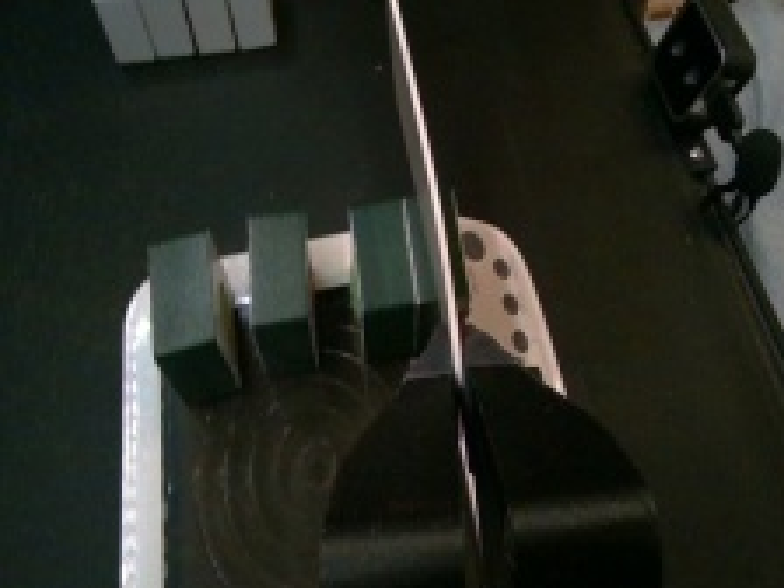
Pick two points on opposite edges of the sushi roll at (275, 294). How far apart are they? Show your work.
Actual size ≈ 2.1 cm
Edges: (251, 297), (311, 292)
Apparent size = √((311 − 251)² + (297 − 292)²) = 60 px
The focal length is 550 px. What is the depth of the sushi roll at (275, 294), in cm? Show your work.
Depth = focal length × actual size / apparent size = 550 × 2.1 / 60 = 19.2 cm
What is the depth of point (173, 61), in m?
0.32
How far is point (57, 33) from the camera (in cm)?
31.3
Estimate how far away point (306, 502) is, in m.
0.21
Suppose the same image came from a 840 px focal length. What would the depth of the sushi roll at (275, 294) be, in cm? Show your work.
Depth = focal length × actual size / apparent size = 840 × 2.1 / 60 = 29.4 cm
